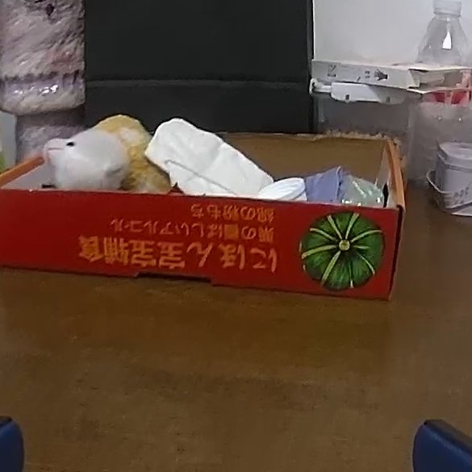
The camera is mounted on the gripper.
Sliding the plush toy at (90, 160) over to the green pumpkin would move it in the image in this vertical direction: down.
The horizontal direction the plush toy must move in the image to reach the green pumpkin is right.
